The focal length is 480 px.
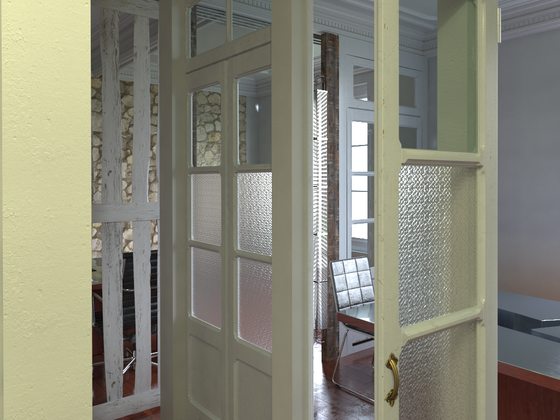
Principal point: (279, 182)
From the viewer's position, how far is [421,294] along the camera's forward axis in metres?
1.21

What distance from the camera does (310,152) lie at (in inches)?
80.4

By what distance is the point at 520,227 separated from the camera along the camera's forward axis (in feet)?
13.9

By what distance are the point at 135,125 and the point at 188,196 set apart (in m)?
0.66

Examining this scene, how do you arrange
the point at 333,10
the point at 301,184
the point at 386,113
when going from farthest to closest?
the point at 333,10 > the point at 301,184 > the point at 386,113

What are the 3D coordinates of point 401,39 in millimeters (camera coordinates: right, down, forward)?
(289, -343, 1156)

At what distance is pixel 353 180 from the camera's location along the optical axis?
4.31m

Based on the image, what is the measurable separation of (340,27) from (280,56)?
2.37 m

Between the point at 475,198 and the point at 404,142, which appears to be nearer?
the point at 404,142

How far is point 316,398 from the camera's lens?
11.2 feet

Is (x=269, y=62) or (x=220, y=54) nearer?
(x=269, y=62)

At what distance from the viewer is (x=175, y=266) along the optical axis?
287 centimetres

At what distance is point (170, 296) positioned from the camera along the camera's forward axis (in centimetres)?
288

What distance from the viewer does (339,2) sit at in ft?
13.1

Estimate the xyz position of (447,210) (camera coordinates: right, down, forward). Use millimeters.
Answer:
(441, 72, 1277)

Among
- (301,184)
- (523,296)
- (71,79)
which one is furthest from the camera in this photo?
(523,296)

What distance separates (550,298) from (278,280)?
3055 millimetres

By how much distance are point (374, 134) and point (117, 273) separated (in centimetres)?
242

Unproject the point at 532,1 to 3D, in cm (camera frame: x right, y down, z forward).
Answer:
(204, -146, 391)

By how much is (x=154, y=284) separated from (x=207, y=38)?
1915 millimetres

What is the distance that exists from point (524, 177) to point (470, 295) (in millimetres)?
3283

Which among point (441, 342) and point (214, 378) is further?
point (214, 378)

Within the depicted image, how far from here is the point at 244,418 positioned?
8.02 ft
